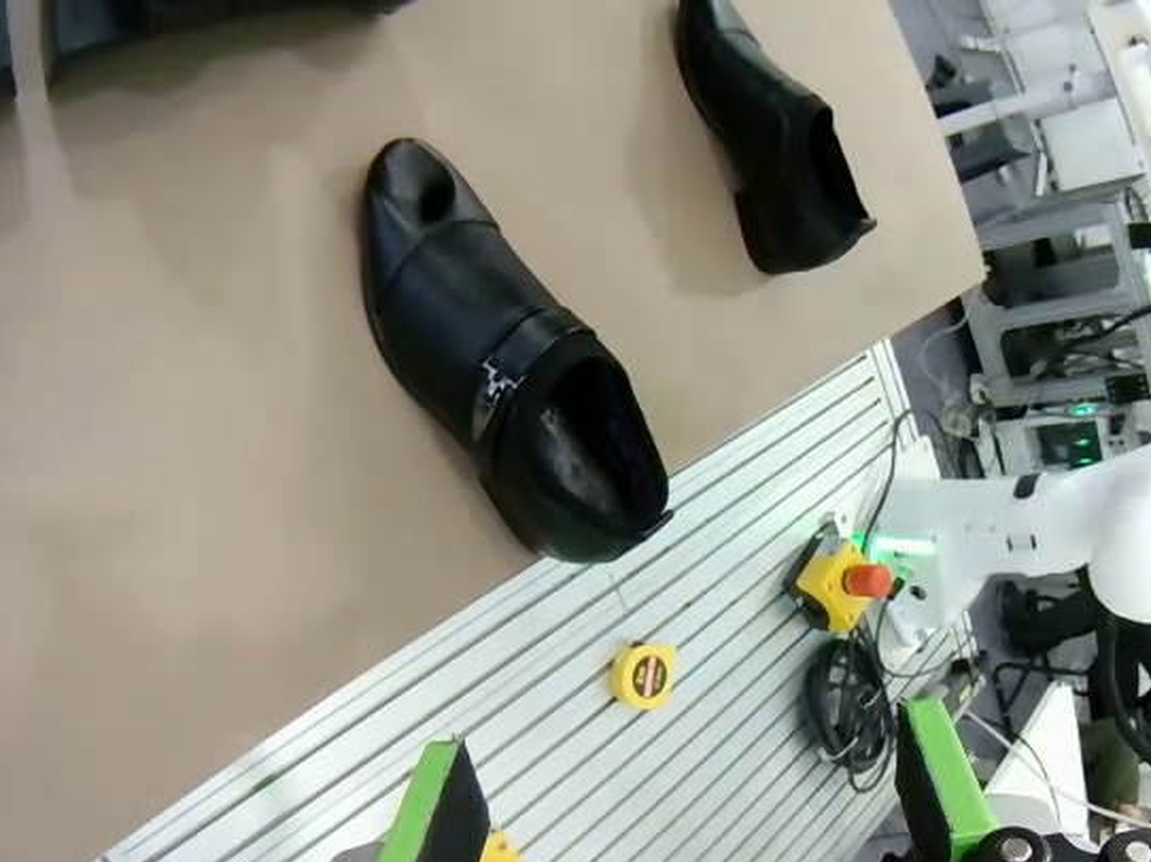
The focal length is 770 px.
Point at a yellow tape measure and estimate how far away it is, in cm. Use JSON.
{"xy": [642, 674], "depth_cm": 68.9}
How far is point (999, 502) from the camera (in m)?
0.825
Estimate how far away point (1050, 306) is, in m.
2.430
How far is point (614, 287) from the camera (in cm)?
52.2
